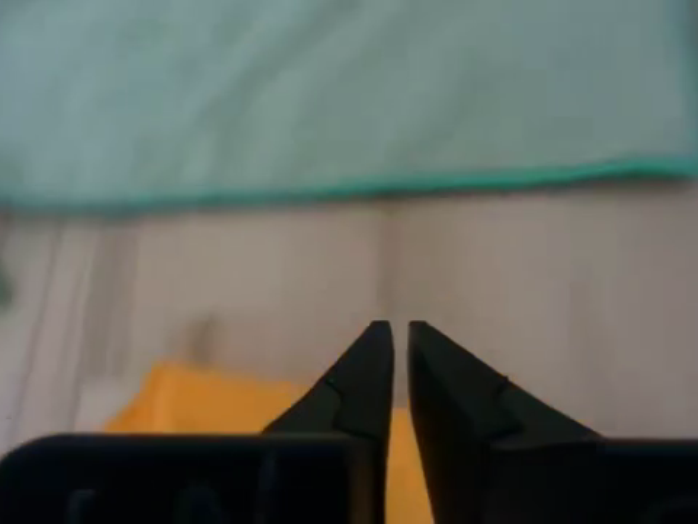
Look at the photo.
Is the target, the teal hem at (x=682, y=166), left or right of where the fingers are? Answer in a sentence.
Answer: Compared with the jaws, the teal hem at (x=682, y=166) is off to the right.
what depth is the pale green towel at (x=119, y=104) at
Answer in a sentence.
Answer: The distance between the lens and the pale green towel at (x=119, y=104) is 24.0 centimeters.
How far forward along the gripper's pointing direction does the teal hem at (x=682, y=166) sit relative to the gripper's fingertips? Answer in a sentence.
Answer: The along-axis distance from the fingertips to the teal hem at (x=682, y=166) works out to 7.1 centimeters.
Which way should you move, and how far in each direction, so you point directly at the pale green towel at (x=119, y=104)? Answer in a sentence.
Answer: For a straight-on approach to the pale green towel at (x=119, y=104), shift the end effector 13.6 centimeters to the left and 5.2 centimeters up.
